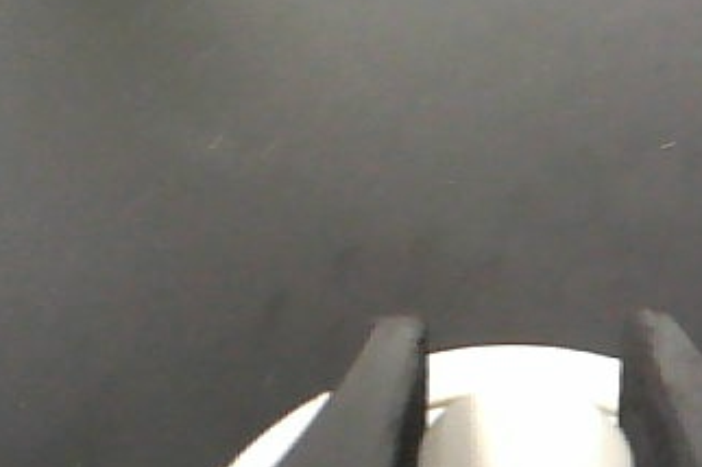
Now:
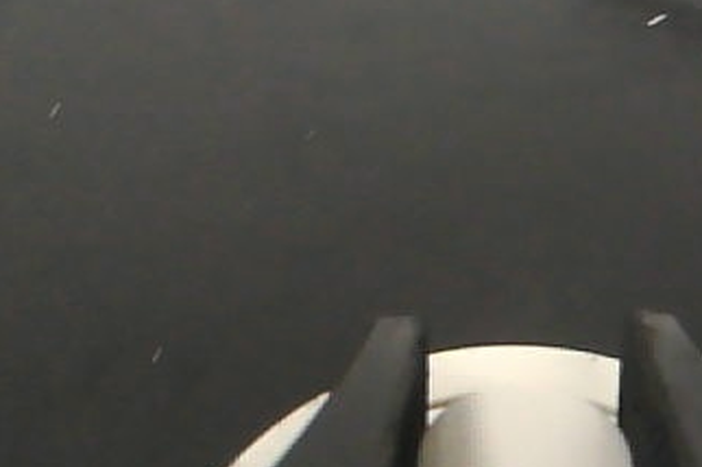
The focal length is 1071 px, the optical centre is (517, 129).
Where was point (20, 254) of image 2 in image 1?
[551, 83]
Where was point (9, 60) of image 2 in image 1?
out of view
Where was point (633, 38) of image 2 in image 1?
out of view
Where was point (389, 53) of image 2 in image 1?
out of view
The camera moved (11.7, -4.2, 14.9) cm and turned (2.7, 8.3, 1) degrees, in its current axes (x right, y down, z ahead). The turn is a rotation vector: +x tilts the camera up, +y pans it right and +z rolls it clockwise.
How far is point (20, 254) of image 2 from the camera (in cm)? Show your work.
Match in image 1: (551, 83)
Lens distortion: small
Corrected for the turn = (551, 83) rotated by (-2.7, -8.3, -1) degrees = (395, 134)
Disparity in x = 395 - 20 = 375 px
Pixels from centre = 395 - 517 = -122 px
Depth = (focal length · move right - pixels from centre · move ahead) / disparity = (1071 · 11.7 - (-122) · 14.9) / 375 = (12530.7 - (-1817.8)) / 375 = 14348.5 / 375 = 38.3 cm
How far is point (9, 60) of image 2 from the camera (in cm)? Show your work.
Match in image 1: out of view, so can't triangulate
Estimated depth ≈ 50.3 cm
